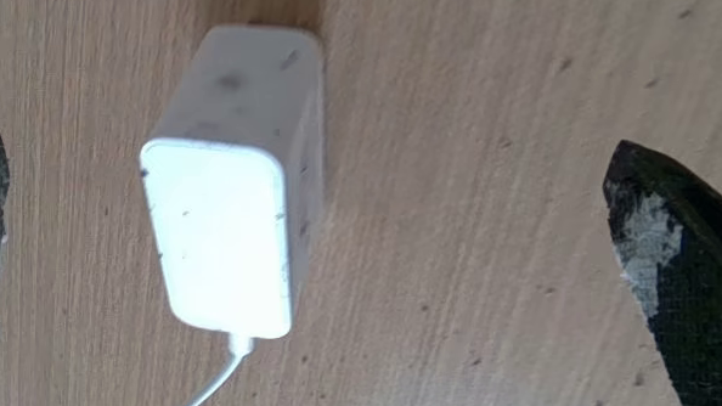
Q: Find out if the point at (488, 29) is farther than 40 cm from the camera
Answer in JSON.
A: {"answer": false}
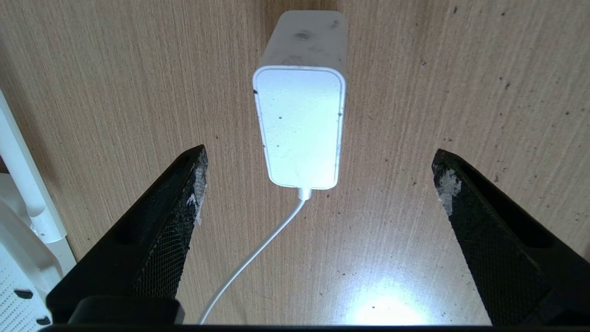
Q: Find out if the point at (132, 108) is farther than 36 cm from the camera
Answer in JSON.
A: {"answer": false}
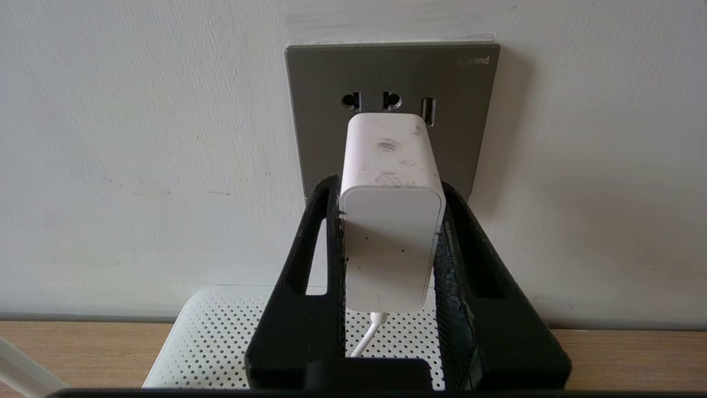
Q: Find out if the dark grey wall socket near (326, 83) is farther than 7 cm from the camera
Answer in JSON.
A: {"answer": true}
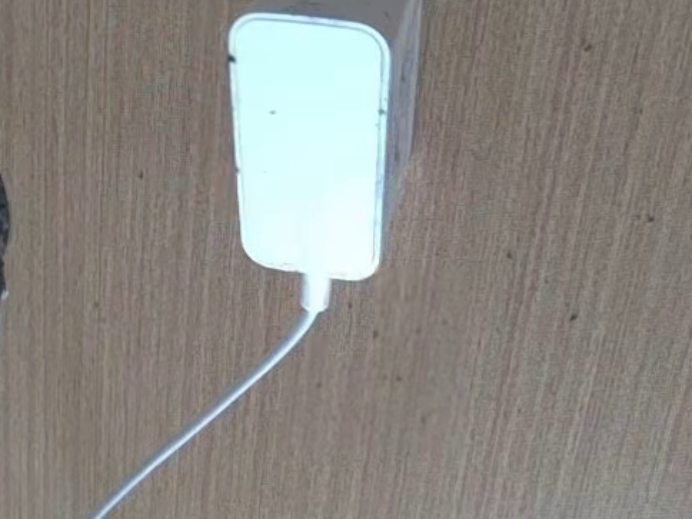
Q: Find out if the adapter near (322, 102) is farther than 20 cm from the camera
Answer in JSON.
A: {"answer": false}
